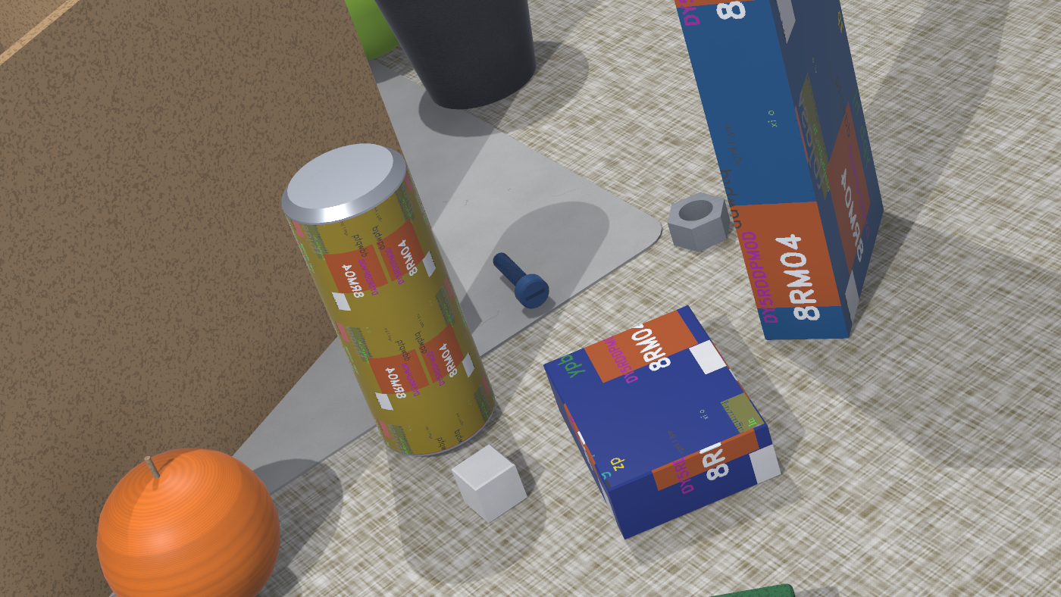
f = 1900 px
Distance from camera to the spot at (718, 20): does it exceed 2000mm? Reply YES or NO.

NO

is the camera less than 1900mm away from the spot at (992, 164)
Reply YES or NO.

YES

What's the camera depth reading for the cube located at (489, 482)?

772mm

